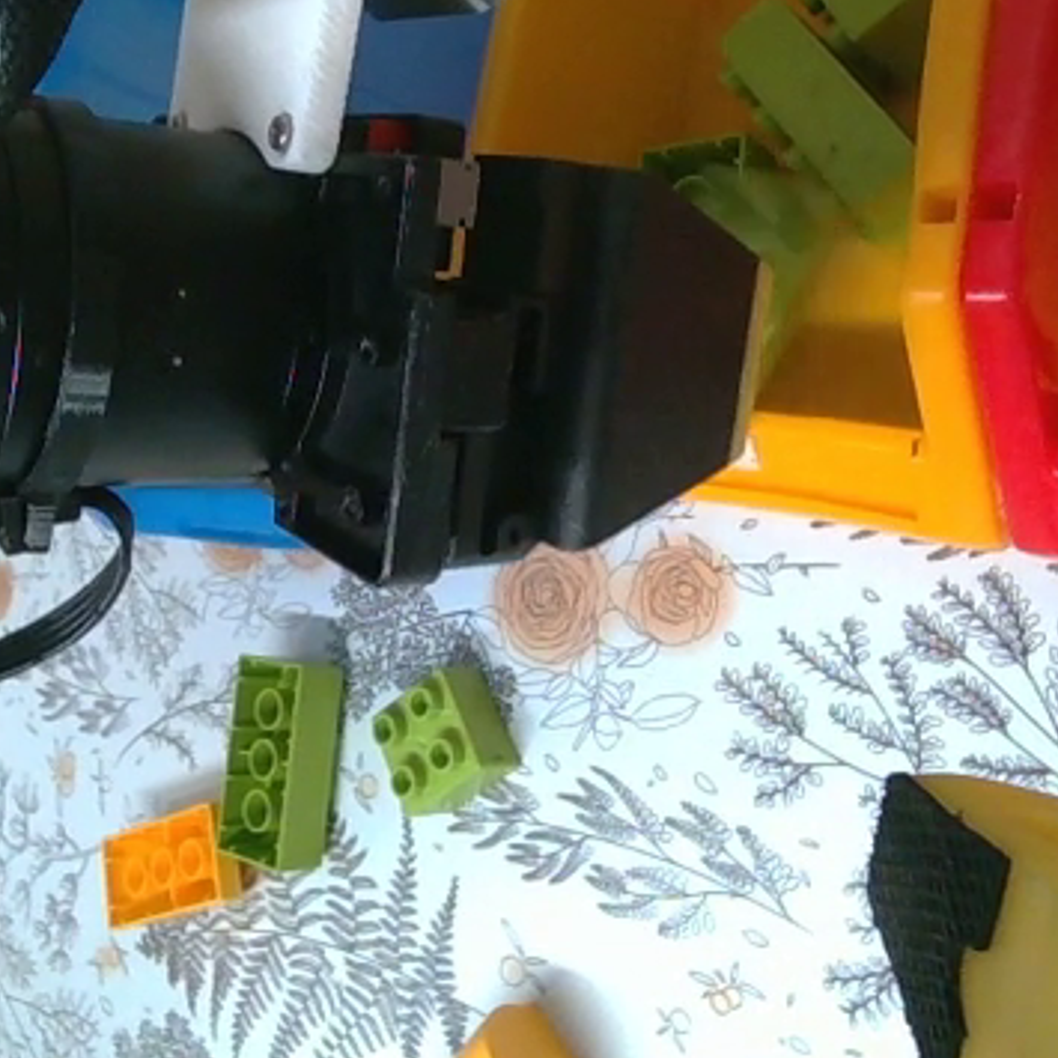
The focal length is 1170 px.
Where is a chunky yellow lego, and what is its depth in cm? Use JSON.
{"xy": [162, 868], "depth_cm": 40.2}
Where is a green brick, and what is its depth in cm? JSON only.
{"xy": [281, 749], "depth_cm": 37.4}
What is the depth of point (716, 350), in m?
0.190
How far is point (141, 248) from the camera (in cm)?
15.4
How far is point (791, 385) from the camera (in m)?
0.297
